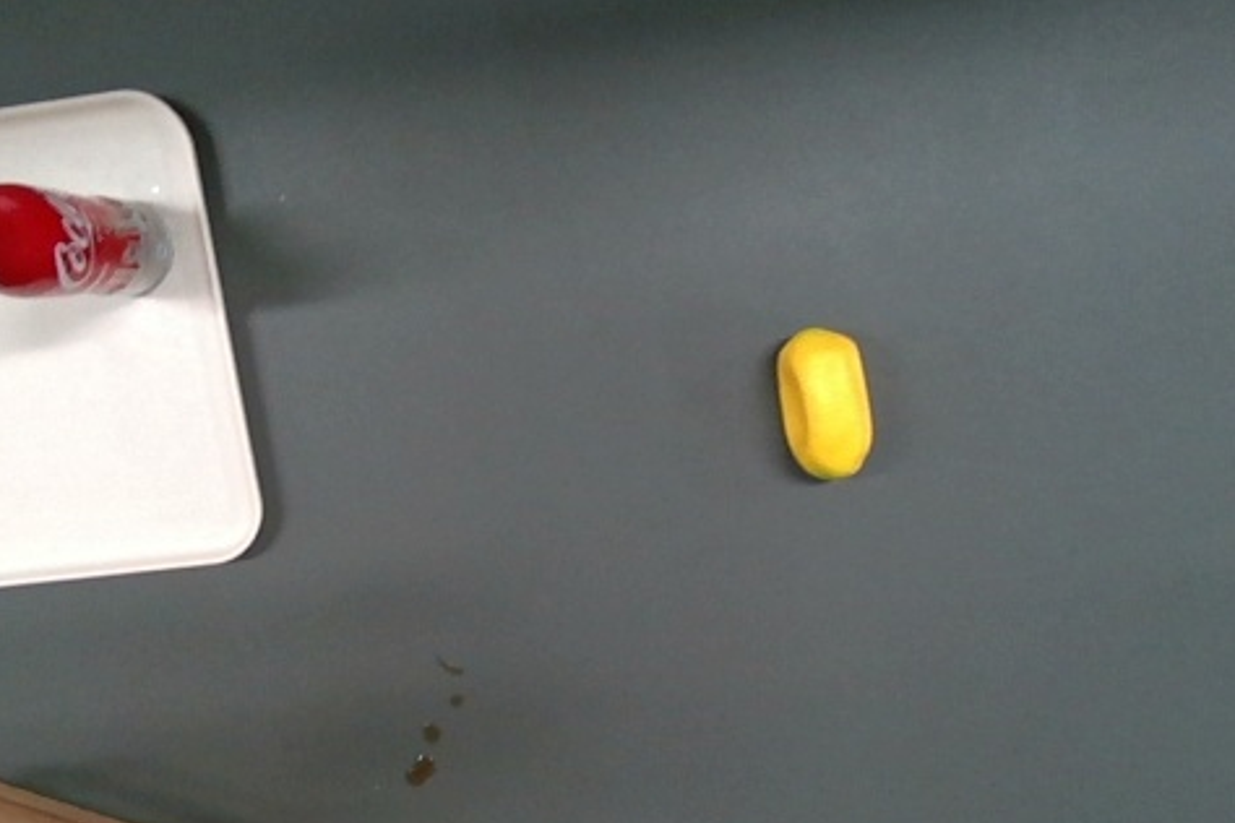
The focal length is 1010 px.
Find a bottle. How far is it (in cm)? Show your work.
Position in the image: (27, 243)
Opposite edges: (16, 186), (16, 295)
Size in pixels = 295 − 186 = 109 px
Physical size ≈ 4.8 cm
Distance from the camera = focal length × physical size ÷ size in pixels = 1010 × 4.8 ÷ 109 = 44.5 cm
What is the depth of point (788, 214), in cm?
54.4
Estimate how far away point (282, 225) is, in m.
0.556
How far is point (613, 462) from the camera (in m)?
0.578
